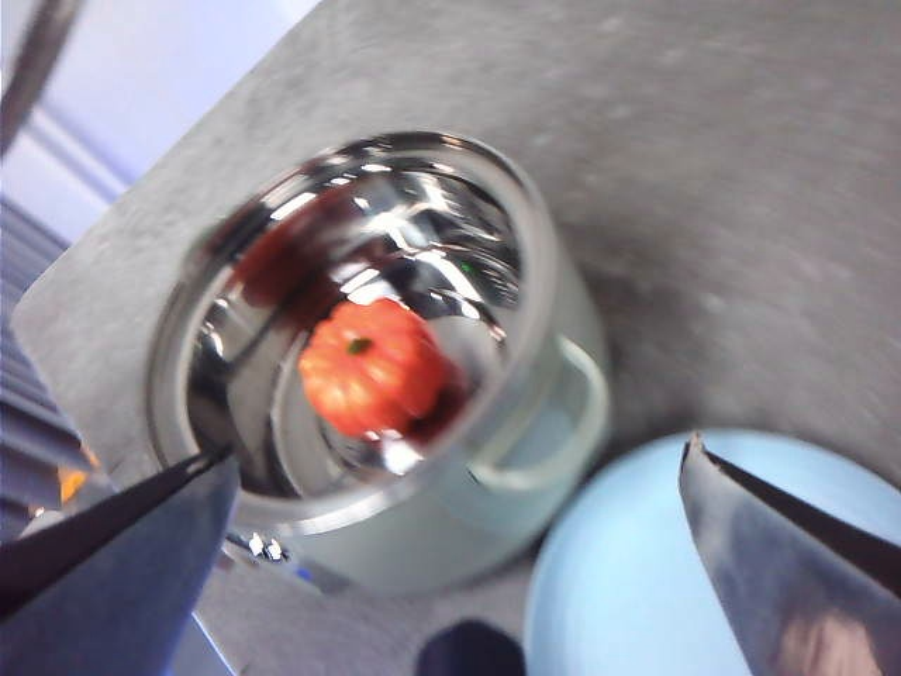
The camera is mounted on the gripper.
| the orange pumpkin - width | 75 mm |
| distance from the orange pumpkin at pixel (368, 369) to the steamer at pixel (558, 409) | 108 mm |
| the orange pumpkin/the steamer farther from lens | the orange pumpkin |
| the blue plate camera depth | 328 mm |
